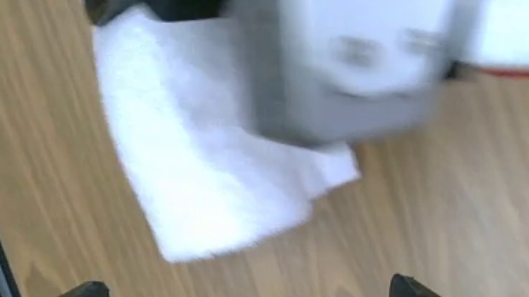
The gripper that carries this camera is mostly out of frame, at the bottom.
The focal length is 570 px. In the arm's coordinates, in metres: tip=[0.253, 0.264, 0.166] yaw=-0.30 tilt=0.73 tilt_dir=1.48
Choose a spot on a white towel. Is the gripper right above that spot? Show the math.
White towel: pixel (218, 189)
Going straight down, the gripper lands at: (309, 212)
Offset right in the image: about -0.032 m
Offset up in the image: about 0.017 m
Image right, in the arm's axes = (cos(yaw), sin(yaw)) = (cos(-0.30), sin(-0.30)) = (0.955, -0.296)
Image up, in the arm's axes = (-sin(yaw), cos(yaw)) = (0.296, 0.955)
Move = offset right * image right + offset up * image up = -0.032 * (0.955, -0.296) + 0.017 * (0.296, 0.955) = (-0.026, 0.026) m
Target = tip + move = (0.253, 0.264) + (-0.026, 0.026) = (0.227, 0.290) m
Length of the move = sqrt((-0.026)^2 + 0.026^2) = 0.037 m
Lined up (within 0.02 m)? 0.037 >= 0.02, so no
